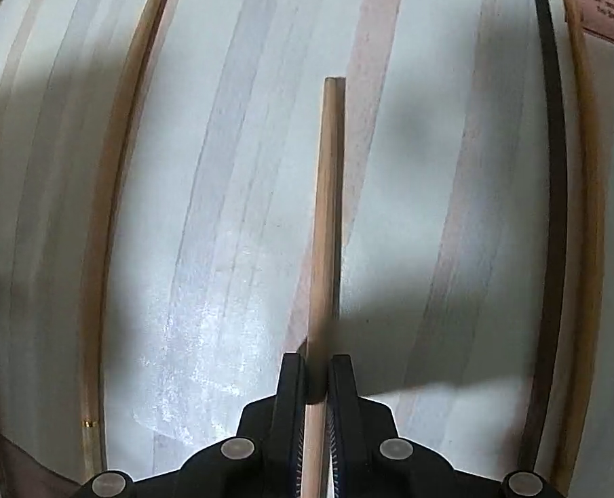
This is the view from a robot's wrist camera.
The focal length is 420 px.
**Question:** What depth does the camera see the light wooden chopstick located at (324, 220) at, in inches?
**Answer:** It's about 5.4 in away.

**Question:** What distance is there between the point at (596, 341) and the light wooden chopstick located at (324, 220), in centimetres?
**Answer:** 12.9 cm

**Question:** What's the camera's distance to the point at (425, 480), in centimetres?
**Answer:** It's about 6.7 cm away.

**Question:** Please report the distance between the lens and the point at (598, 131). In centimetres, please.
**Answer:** Somewhere near 14.8 cm.

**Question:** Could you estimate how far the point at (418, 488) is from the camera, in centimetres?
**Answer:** Maybe 6.5 cm.

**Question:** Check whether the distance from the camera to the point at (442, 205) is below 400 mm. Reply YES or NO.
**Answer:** YES

